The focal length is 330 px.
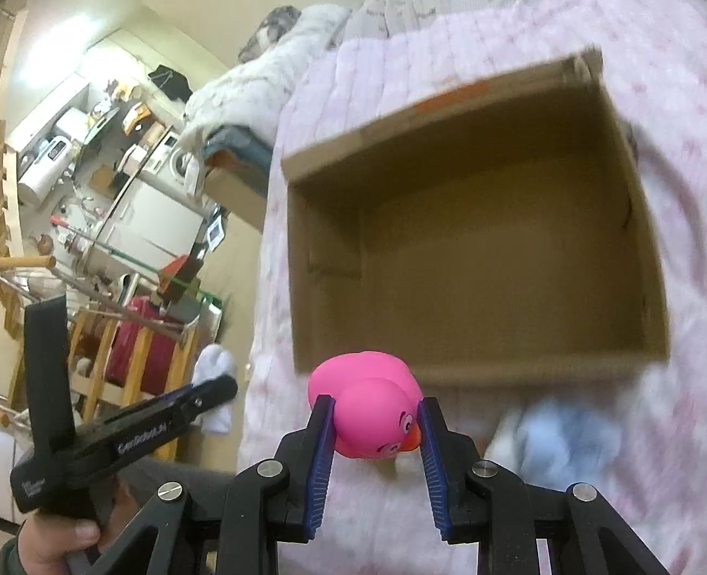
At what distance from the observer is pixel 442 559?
0.606ft

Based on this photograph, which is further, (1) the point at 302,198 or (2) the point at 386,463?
(1) the point at 302,198

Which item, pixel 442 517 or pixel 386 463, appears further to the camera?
pixel 386 463

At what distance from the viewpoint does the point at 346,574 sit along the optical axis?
21.9 cm

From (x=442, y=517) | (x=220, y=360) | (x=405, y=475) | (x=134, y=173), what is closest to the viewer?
(x=442, y=517)

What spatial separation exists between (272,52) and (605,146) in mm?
922

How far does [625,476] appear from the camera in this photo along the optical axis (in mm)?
141

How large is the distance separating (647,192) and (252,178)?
0.657 meters

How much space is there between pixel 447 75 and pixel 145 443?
638 mm

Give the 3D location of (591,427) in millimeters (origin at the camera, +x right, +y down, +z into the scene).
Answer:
(144, 82, 150)

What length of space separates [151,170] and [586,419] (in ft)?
9.927

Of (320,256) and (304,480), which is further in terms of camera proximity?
(320,256)

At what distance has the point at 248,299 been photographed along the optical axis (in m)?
1.594

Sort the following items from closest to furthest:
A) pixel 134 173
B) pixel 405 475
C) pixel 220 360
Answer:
pixel 220 360, pixel 405 475, pixel 134 173

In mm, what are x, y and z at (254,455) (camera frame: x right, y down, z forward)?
(-127, 204, 363)

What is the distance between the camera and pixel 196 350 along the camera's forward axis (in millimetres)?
1528

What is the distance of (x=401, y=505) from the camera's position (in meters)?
0.237

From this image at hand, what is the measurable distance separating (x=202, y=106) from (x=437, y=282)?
770 millimetres

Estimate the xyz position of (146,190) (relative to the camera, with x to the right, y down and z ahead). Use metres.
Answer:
(-1.708, -0.836, 2.287)

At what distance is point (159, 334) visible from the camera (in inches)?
59.20

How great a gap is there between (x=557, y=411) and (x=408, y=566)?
0.170 metres

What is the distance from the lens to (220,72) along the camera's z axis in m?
2.819

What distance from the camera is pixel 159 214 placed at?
236.4 cm
